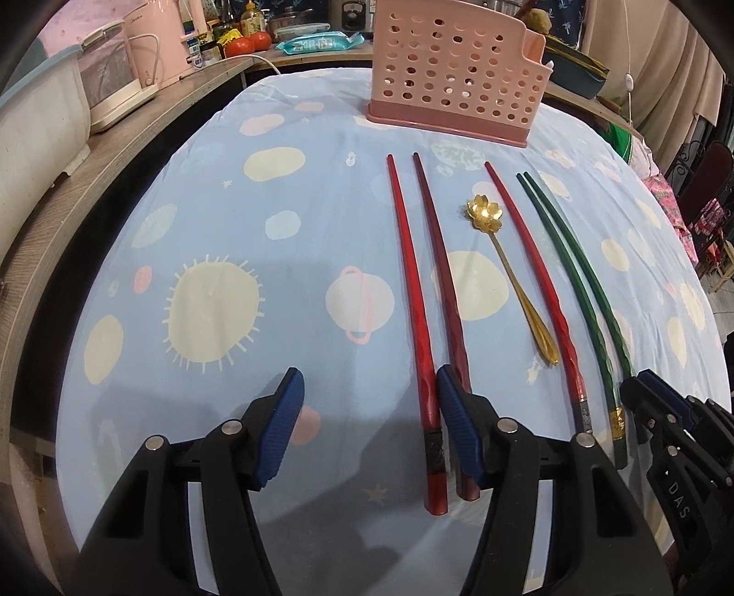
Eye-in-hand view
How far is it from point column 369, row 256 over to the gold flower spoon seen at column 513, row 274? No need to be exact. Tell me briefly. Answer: Approximately 89mm.
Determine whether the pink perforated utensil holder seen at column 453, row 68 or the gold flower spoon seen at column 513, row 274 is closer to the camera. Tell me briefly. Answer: The gold flower spoon, I think.
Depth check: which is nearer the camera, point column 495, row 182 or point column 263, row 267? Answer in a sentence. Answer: That's point column 263, row 267.
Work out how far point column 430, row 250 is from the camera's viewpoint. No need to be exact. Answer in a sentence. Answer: The camera is 163mm from point column 430, row 250.
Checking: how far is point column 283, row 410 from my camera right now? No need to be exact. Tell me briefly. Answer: 93mm from the camera.
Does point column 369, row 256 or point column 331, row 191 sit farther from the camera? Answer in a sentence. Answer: Point column 331, row 191 is the more distant one.
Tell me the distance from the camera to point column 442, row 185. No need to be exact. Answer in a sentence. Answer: That's 195mm.
